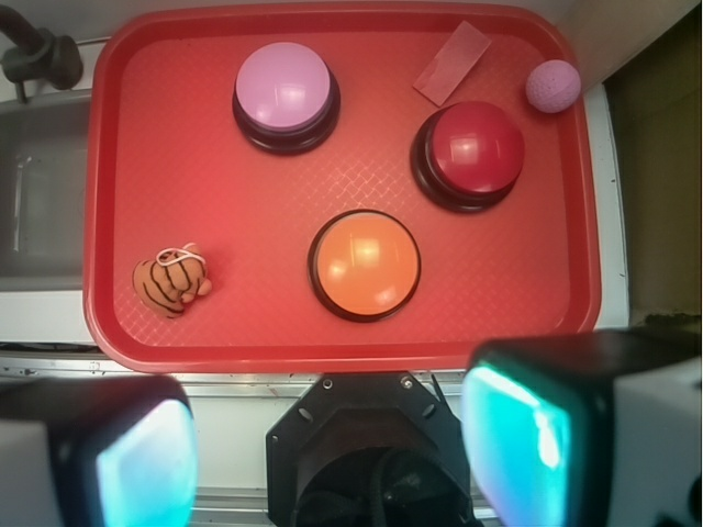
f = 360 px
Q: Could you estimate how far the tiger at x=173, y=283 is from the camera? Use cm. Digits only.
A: 26.0
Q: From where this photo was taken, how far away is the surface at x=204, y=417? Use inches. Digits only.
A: 11.2
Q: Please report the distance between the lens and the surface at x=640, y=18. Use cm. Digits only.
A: 23.1
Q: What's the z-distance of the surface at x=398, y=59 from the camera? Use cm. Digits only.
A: 30.8
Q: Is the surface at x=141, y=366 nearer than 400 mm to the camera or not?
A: Yes
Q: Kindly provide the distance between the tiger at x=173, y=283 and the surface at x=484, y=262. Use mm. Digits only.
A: 245
